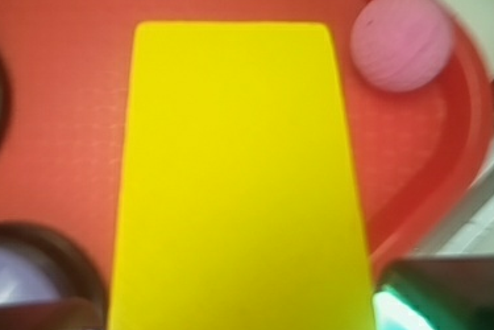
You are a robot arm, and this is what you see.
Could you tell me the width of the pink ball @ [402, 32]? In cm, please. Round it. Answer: 4
